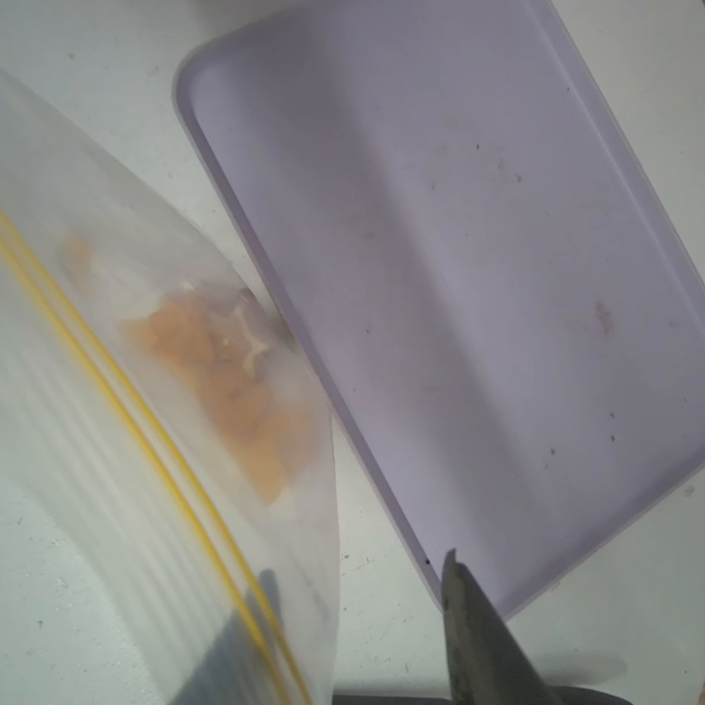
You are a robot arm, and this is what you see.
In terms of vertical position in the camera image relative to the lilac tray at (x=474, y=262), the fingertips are further down.
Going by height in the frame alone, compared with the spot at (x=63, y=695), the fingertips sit higher.
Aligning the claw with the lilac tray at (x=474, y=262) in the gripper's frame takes 10 centimeters right and 2 centimeters up.
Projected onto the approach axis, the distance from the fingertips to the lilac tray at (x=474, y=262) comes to 22 centimeters.
